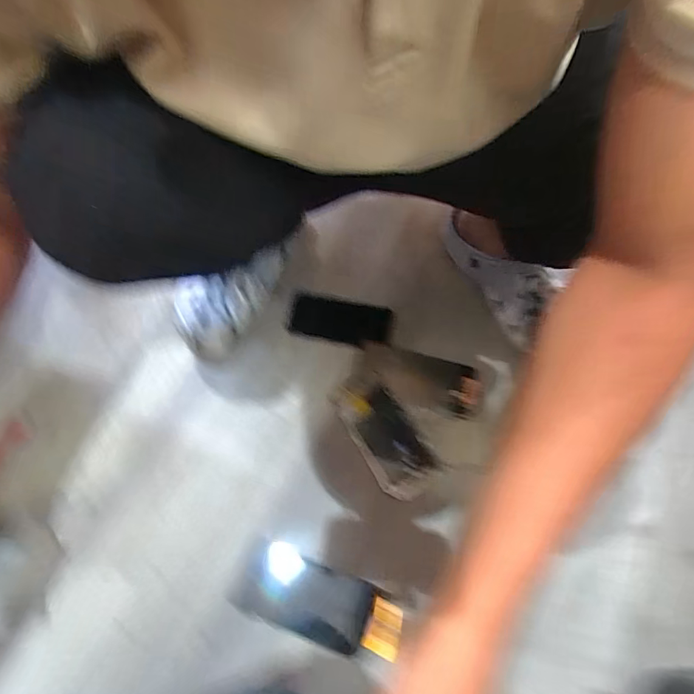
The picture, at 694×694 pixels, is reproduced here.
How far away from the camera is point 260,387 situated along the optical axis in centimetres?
60.2

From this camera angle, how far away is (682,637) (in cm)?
48.2

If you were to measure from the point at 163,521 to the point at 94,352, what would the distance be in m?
0.25

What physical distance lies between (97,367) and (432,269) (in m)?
0.49

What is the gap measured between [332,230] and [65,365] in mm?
423

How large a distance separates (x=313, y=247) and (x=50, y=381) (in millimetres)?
406

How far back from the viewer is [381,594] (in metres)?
0.52

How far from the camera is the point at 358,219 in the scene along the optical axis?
72.3 centimetres

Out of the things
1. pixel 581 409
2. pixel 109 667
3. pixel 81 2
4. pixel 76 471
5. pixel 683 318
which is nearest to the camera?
pixel 81 2

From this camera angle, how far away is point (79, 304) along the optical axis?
2.074ft

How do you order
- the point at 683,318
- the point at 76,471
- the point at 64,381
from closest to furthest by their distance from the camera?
1. the point at 683,318
2. the point at 76,471
3. the point at 64,381

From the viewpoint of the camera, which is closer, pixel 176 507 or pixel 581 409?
pixel 581 409

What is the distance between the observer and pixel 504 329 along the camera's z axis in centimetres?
61.6

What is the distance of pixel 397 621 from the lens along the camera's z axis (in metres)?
0.50

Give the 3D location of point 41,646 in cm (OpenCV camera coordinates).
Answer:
(-32.1, 31.4, 48.1)

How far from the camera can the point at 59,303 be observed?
630mm

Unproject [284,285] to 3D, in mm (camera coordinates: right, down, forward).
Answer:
(-90, -89, 661)

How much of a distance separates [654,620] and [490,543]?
0.38 metres

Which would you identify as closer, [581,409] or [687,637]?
[581,409]

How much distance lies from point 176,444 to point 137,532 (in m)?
0.11

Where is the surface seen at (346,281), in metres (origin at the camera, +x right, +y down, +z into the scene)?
(-0.001, -0.097, 0.682)

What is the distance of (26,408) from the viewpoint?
0.59 metres

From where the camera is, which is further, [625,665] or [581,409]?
[625,665]
